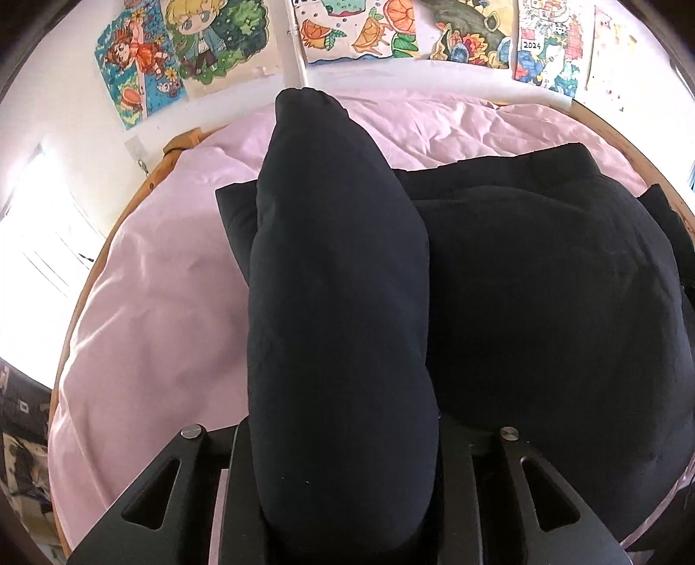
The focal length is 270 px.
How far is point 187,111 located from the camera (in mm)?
453

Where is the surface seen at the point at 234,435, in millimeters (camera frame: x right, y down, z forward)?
(-36, 46, 68)

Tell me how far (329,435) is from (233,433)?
41mm

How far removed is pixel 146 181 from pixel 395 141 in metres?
0.553

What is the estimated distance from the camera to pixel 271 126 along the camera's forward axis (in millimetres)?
359

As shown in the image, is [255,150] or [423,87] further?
[423,87]

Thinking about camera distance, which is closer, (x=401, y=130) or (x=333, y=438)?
(x=333, y=438)

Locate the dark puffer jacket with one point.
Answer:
(543,304)

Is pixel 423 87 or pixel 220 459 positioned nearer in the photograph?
pixel 220 459

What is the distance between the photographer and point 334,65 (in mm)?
426

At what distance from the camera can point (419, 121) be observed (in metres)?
0.373

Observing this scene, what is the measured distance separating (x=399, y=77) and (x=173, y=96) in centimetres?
55.3

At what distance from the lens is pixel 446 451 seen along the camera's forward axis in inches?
2.34

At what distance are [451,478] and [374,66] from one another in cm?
66.8

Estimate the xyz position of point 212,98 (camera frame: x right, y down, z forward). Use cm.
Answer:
(-32.7, -45.7, 44.5)

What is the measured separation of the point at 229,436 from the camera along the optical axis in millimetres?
69

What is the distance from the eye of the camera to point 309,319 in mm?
65

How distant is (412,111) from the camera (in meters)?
0.383
